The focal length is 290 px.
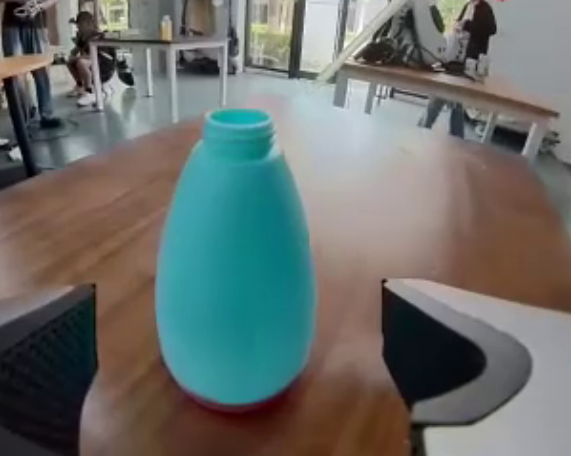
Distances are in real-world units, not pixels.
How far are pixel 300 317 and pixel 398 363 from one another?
0.042 m

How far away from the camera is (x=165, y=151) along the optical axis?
0.358 m

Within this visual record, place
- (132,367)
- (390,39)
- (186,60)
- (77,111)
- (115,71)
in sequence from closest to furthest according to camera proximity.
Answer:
1. (132,367)
2. (390,39)
3. (77,111)
4. (115,71)
5. (186,60)

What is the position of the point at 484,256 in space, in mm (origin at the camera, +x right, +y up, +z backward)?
(193, -36, -266)

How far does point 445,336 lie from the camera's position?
0.277ft

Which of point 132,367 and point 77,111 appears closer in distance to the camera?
point 132,367

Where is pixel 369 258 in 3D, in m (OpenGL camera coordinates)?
(0.071, -0.027, -0.252)

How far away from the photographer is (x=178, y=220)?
0.333ft

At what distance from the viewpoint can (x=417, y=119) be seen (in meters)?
3.036

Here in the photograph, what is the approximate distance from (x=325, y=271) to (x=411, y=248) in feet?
0.300

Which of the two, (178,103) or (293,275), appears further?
(178,103)

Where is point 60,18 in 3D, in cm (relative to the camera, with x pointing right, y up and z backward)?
(-478.2, 418.3, -386.1)

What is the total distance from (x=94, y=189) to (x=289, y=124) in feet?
1.119

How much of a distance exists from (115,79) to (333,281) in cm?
402.4

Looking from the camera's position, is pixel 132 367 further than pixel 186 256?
Yes

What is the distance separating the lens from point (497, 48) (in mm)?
2628

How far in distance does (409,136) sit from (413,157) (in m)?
0.101

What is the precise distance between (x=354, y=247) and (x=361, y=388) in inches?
4.82

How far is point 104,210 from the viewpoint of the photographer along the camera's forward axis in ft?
0.802

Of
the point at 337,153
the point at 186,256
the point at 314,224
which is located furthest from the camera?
the point at 337,153

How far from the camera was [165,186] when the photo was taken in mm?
294

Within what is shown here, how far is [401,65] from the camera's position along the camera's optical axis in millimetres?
1290

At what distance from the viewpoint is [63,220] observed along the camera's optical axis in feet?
0.733
